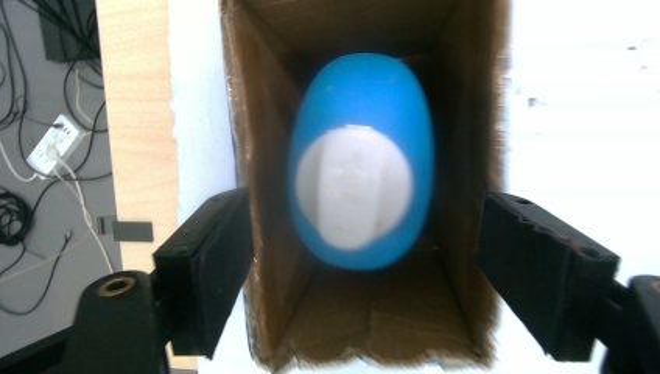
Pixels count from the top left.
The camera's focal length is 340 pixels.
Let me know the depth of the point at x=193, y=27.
About 297 millimeters.
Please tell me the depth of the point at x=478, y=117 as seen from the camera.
About 131 millimeters.
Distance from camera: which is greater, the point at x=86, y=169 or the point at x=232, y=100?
The point at x=86, y=169.
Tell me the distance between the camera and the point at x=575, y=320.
About 66 millimeters.
